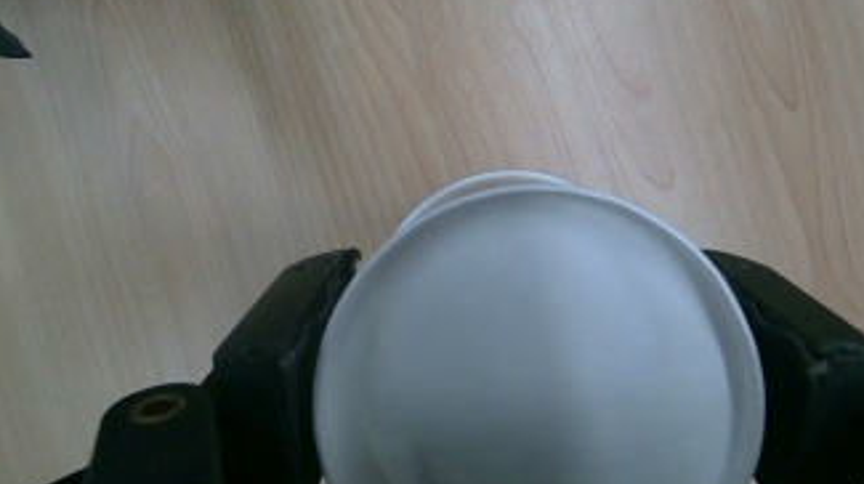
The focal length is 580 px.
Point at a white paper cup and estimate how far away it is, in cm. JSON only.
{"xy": [540, 373], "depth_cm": 7.3}
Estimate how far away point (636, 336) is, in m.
0.073
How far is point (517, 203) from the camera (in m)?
0.072
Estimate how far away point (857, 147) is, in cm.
25.3
